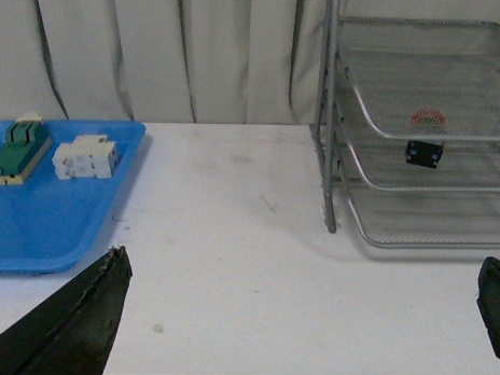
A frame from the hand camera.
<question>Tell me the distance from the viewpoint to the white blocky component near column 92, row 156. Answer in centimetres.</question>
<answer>Depth: 59.0 centimetres.</answer>
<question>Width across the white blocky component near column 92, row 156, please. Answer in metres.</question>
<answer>The white blocky component near column 92, row 156: about 0.085 metres.</answer>
